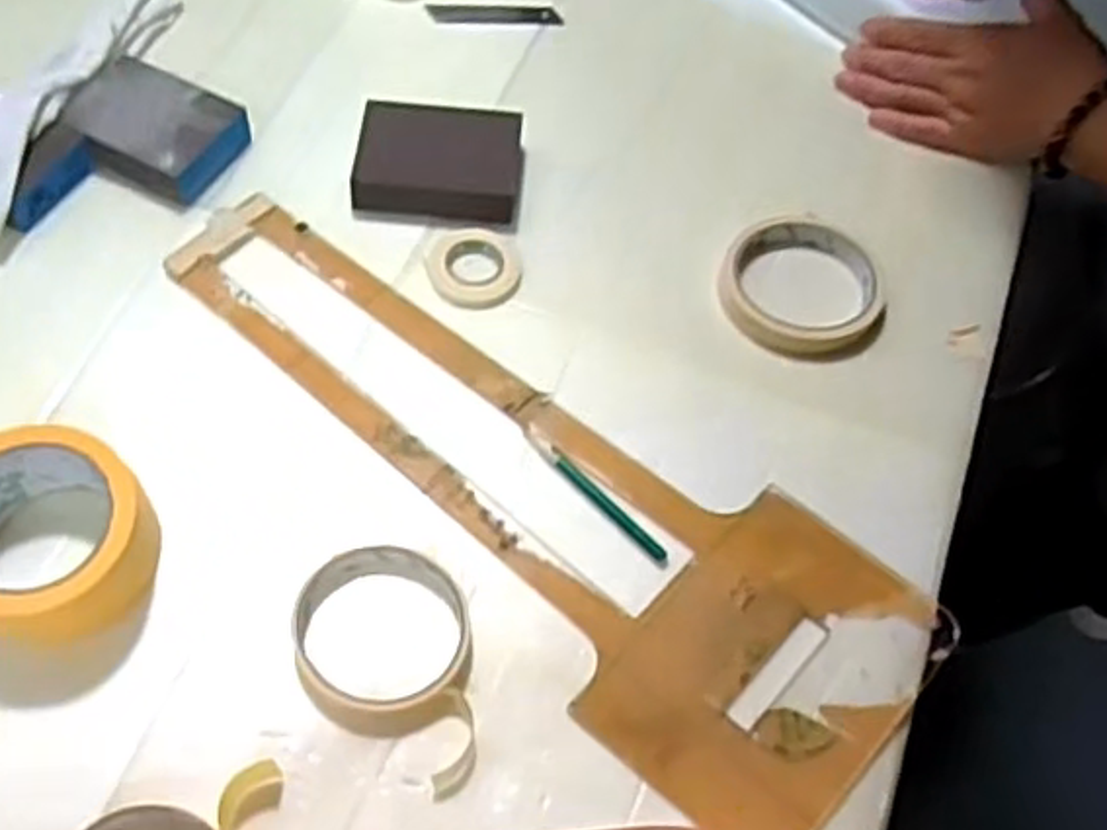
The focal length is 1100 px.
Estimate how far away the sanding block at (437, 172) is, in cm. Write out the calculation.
Edge pixels: (352, 164), (524, 164)
Actual span: about 10.4 cm
Apparent span = 524 - 352 = 172 px
Distance from the camera = focal length * actual span / apparent span = 1100 * 10.4 / 172 = 66.5 cm
